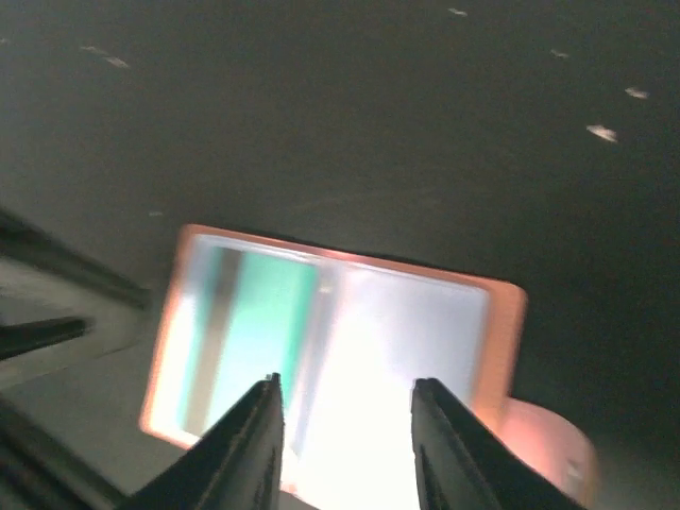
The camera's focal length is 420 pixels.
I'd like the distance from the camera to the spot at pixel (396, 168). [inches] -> 7.1 in
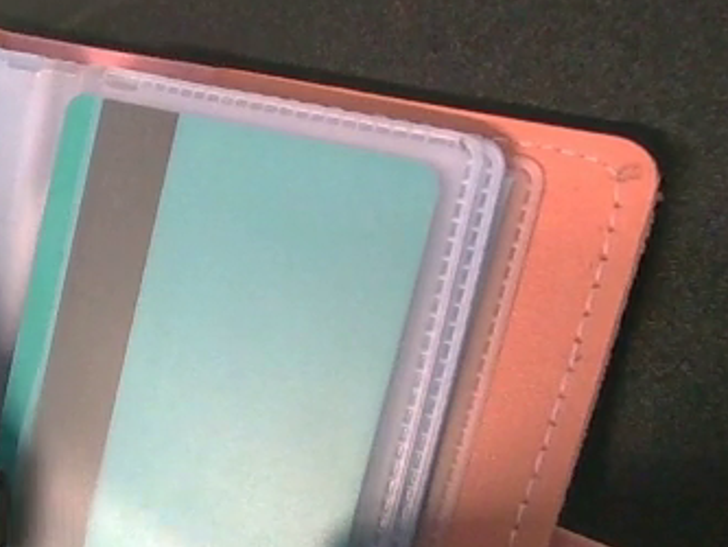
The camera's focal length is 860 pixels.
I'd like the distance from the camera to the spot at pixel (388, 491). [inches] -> 3.7 in
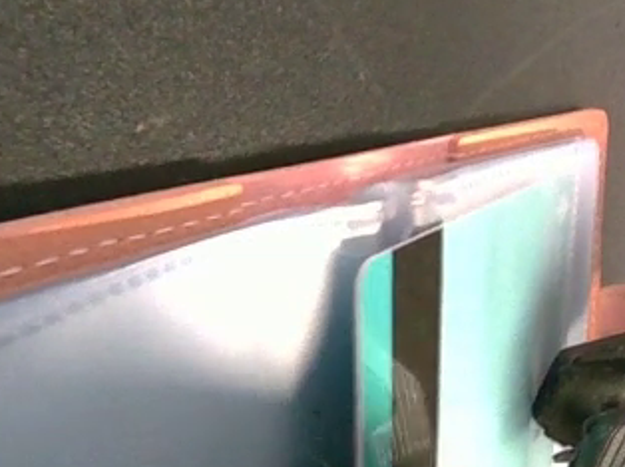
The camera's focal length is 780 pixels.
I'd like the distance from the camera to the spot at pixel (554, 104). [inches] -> 5.5 in
